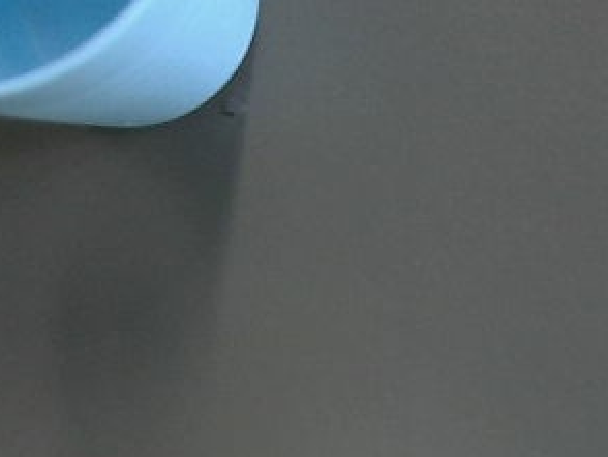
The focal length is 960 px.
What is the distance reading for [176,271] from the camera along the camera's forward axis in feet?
0.71

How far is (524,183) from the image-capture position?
20.7 centimetres

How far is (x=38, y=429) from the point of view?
22.0 centimetres

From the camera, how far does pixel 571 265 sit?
0.670 feet

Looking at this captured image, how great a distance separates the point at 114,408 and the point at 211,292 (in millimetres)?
34

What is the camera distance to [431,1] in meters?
0.21

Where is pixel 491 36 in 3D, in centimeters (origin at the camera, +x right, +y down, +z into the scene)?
(4.1, -4.2, 21.1)

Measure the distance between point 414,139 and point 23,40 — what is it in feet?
0.29

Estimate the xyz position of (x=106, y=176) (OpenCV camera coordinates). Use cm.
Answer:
(-4.3, -1.1, 22.1)

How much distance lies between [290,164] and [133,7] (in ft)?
0.27

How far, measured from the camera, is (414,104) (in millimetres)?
212

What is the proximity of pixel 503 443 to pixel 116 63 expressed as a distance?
11.5 centimetres

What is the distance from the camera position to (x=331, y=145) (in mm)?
214

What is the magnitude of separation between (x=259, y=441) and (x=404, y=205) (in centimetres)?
6.1

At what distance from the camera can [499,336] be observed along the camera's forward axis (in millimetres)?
205

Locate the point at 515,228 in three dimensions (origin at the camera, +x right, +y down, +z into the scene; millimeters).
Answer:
(46, 0, 207)

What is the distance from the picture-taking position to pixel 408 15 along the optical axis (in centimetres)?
21.4
